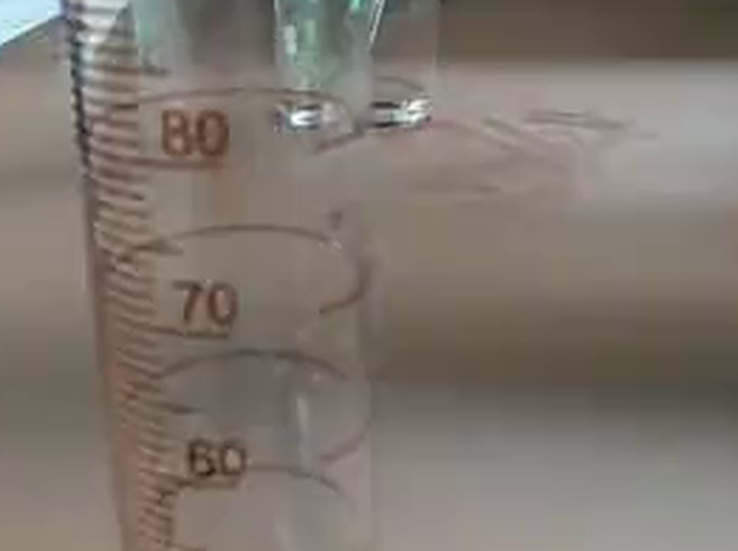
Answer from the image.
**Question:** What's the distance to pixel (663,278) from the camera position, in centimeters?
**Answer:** About 45.8 cm from the camera.

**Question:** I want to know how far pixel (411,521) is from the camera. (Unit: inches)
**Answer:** 11.7 in, roughly.

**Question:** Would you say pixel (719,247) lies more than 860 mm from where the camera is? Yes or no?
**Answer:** No

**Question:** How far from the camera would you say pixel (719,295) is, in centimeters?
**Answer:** 44.1 cm, roughly.

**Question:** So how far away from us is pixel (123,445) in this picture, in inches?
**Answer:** 4.4 in.

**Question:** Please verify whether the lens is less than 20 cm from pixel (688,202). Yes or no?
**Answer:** No

